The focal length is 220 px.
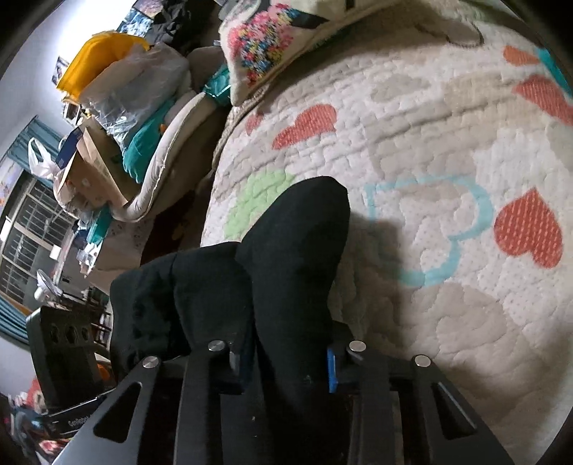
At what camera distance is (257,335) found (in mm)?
99

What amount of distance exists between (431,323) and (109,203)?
3.696 ft

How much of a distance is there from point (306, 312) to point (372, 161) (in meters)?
0.143

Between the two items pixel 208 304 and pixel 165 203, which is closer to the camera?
pixel 208 304

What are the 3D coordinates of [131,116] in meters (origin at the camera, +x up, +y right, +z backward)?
(0.371, -0.432, -0.435)

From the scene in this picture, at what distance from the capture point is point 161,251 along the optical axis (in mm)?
1062

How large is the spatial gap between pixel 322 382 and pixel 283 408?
2.1cm

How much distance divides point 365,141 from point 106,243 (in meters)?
1.139

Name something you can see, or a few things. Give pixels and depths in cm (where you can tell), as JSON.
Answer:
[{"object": "yellow bin", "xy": [97, 54]}, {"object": "pants", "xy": [287, 258], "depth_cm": 10.9}, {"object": "quilt", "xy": [448, 150], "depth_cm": 12.6}]

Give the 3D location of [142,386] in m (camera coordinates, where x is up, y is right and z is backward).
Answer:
(-0.048, -0.048, -0.052)

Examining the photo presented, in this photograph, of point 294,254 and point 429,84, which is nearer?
point 294,254

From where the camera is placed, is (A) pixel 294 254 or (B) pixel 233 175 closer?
(A) pixel 294 254

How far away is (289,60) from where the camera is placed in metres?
0.235

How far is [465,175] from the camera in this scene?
0.113 metres

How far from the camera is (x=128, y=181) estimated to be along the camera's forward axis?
58.3 centimetres

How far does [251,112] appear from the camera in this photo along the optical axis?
33.5 cm

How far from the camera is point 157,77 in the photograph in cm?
44.7

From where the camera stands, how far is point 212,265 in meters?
0.147
